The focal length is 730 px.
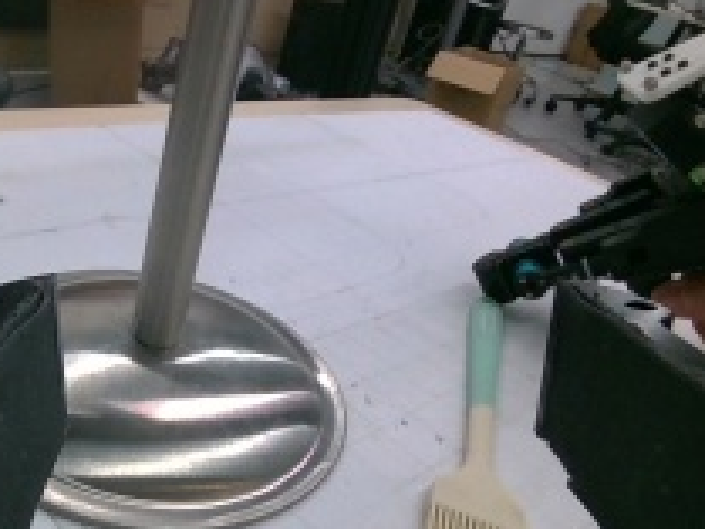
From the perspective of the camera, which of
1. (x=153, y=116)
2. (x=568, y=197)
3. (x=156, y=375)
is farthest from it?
(x=568, y=197)

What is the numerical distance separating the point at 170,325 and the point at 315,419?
0.06m

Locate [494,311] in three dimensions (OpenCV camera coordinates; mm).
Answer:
(71, 25, 393)

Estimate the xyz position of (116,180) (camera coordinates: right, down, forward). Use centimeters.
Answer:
(-13.7, -4.9, 41.1)

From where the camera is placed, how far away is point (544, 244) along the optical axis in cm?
38.9

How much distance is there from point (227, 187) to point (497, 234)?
18.0 cm

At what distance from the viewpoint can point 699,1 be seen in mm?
3778

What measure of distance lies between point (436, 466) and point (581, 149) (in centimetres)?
357.4

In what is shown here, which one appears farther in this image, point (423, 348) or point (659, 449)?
point (423, 348)

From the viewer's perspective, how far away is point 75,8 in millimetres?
2125

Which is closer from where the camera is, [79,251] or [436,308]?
[79,251]

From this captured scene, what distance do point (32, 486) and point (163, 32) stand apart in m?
3.04

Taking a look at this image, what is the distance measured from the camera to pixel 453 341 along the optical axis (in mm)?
355

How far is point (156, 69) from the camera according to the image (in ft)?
8.84

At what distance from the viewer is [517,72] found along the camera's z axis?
3.23 m

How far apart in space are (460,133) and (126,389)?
553 millimetres

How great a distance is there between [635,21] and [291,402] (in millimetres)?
3989

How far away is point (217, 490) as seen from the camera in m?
0.22

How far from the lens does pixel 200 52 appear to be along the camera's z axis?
20.8cm

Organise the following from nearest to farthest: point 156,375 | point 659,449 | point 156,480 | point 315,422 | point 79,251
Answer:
point 659,449
point 156,480
point 156,375
point 315,422
point 79,251

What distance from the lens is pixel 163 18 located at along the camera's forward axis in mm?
2848

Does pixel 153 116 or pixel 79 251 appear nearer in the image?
pixel 79 251

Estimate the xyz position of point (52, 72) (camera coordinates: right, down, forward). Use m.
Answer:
(-0.951, -0.613, 2.221)
